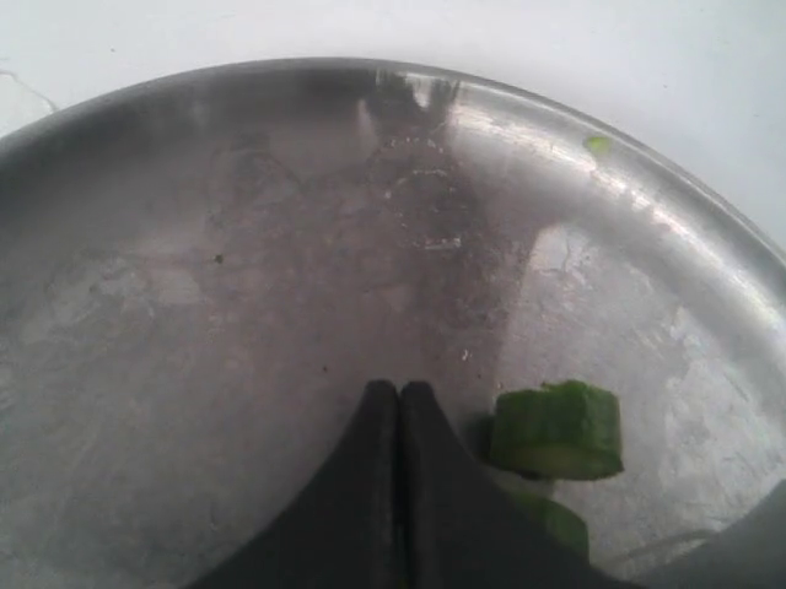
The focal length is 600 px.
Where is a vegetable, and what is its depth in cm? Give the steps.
Location: (555, 432)
Edge pixels: (493, 430), (619, 430)
Apparent size = 619 − 493 = 126 px
True size ≈ 2.6 cm
Distance from the camera = focal length × true size / apparent size = 600 × 2.6 / 126 = 12.4 cm
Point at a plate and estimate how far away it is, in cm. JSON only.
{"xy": [249, 239], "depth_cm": 14.5}
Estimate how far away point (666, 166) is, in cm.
17.3
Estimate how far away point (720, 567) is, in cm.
14.1
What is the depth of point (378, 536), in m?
0.07
